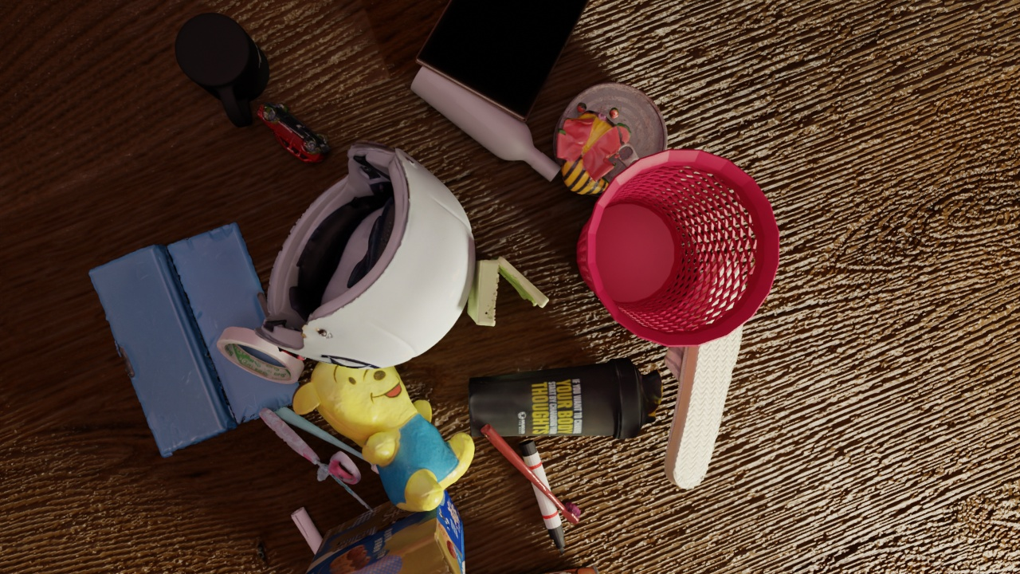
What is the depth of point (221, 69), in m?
0.778
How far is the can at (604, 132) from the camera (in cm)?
87.5
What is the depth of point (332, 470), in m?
0.802
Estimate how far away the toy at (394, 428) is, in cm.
81.5
